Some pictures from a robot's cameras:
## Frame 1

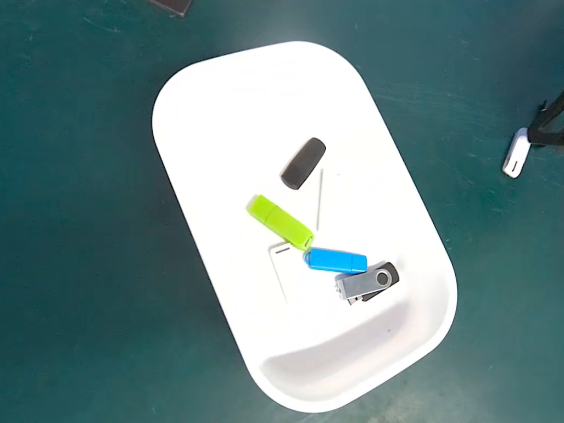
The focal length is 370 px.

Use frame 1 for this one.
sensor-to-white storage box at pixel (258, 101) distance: 31.8 centimetres
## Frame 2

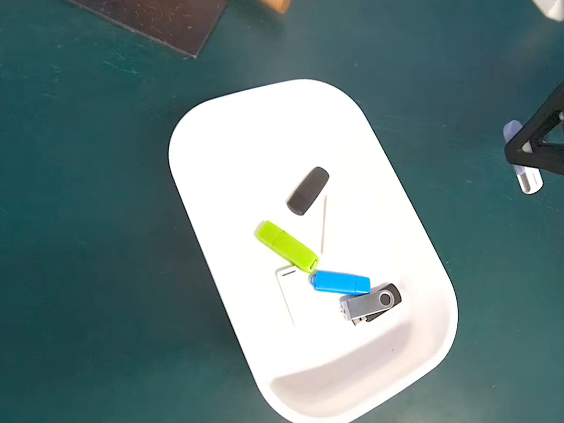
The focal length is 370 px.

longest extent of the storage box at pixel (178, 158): 23.5 centimetres
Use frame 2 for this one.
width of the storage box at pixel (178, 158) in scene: 15.9 centimetres
